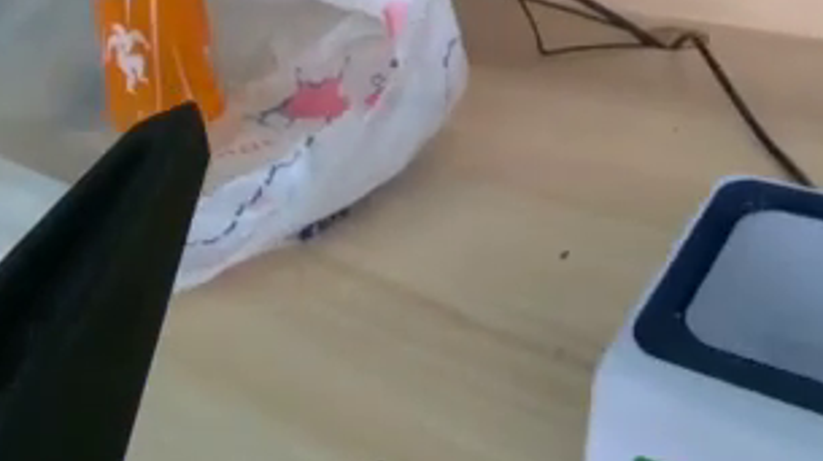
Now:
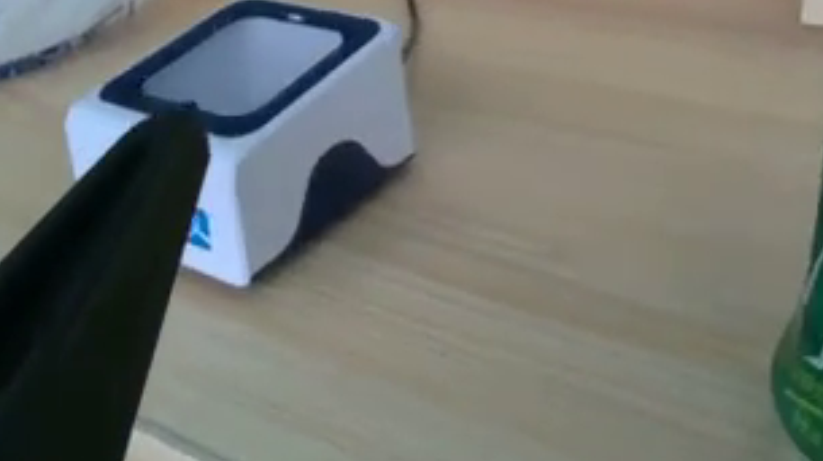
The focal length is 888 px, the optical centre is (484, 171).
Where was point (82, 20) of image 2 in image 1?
[397, 162]
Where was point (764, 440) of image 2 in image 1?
out of view
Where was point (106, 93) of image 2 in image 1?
[638, 335]
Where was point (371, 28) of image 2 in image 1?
out of view
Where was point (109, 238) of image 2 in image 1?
on the gripper
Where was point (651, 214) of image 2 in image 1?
out of view
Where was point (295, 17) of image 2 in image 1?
out of view
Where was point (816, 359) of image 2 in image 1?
out of view
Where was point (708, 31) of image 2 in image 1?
out of view
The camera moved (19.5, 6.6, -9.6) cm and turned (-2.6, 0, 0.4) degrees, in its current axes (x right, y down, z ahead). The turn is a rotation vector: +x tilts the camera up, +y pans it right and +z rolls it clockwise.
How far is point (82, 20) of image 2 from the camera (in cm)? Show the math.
In image 1: (397, 162)
Lens distortion: small
With the camera's turn undone = (397, 162) rotated by (2.6, 0, -0.4) degrees = (397, 122)
Disparity in x = 397 - 82 = 315 px
Pixels from centre = 397 - 484 = -87 px
Depth = (focal length * move right - pixels from centre * move ahead) / disparity = (888 * 19.5 - (-87) * (-9.6)) / 315 = (17316 - 835.2) / 315 = 16480.8 / 315 = 52.3 cm
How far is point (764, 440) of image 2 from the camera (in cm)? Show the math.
In image 1: out of view, so can't triangulate
Depth by eye ≈ 25.4 cm
